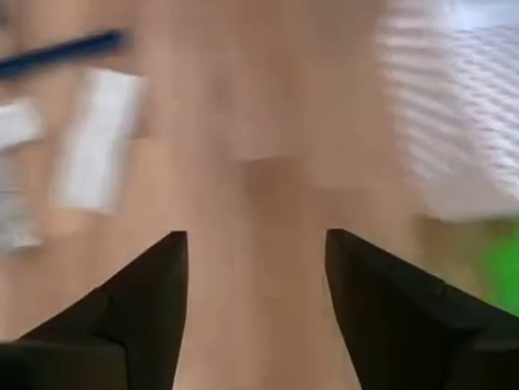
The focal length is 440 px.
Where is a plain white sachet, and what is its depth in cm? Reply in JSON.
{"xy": [92, 159], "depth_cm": 24.3}
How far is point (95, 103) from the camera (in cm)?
25.4
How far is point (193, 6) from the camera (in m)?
0.277
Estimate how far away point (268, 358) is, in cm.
22.2
